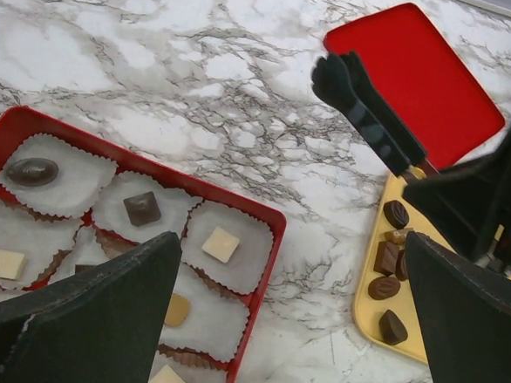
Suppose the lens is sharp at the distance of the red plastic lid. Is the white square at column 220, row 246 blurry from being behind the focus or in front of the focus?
In front of the focus.
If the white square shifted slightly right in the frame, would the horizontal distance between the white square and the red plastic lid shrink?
Yes.
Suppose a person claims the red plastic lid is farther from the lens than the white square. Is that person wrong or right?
Right.
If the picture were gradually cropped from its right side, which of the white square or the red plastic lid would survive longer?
The white square.
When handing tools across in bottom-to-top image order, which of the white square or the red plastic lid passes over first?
The white square.
